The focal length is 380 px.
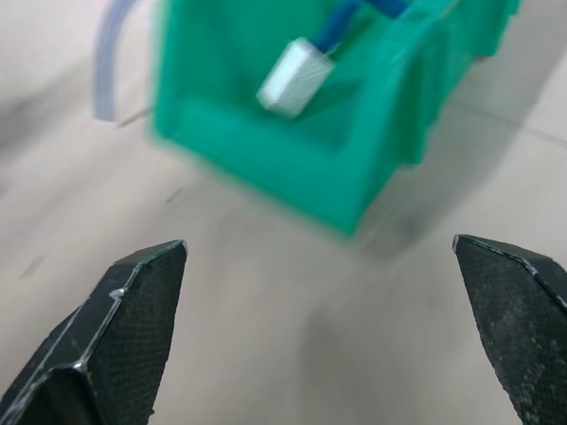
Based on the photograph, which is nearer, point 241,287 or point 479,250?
point 479,250

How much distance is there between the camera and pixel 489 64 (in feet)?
0.64

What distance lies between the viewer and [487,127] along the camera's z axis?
0.17 meters

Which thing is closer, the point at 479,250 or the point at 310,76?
the point at 479,250

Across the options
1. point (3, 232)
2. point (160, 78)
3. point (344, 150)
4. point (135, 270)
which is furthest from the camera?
point (3, 232)

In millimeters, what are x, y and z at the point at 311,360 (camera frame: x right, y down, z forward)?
(10, 52, 132)

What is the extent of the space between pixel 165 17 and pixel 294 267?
120 mm

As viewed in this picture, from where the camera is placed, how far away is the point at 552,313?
64mm

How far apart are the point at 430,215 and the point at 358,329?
0.06 m

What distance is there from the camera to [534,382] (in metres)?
0.07

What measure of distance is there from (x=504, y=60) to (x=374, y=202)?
0.12 meters

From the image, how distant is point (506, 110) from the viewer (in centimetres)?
17.8

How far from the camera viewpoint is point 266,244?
164 millimetres

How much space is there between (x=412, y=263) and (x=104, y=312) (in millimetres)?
112

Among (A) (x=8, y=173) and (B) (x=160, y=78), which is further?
(A) (x=8, y=173)

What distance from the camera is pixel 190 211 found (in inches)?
7.38

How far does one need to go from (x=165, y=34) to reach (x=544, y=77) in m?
0.18

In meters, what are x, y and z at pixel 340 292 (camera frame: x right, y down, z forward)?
(0.022, 0.031, 0.145)

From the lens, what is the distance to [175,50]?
160mm

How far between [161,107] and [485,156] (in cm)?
14.7

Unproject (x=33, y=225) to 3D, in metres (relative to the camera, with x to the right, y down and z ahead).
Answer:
(-0.144, 0.008, 0.213)

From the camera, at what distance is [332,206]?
0.455 ft

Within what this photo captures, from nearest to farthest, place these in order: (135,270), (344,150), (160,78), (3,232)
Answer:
(135,270) → (344,150) → (160,78) → (3,232)
